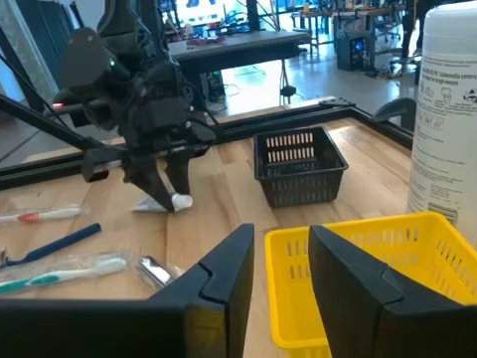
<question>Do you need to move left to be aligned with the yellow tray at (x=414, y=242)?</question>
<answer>no</answer>
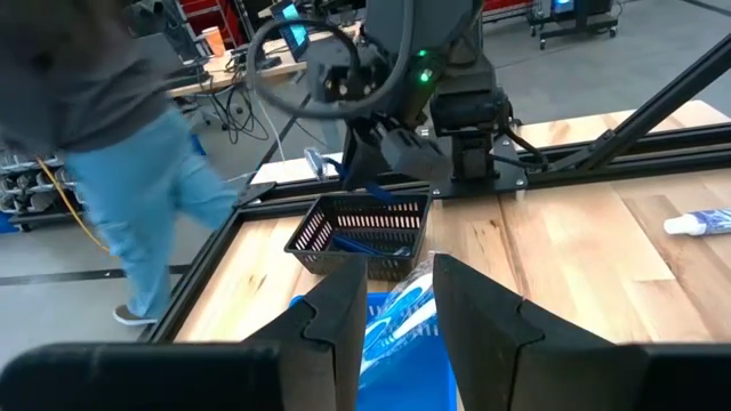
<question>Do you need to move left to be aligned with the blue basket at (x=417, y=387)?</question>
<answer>no</answer>
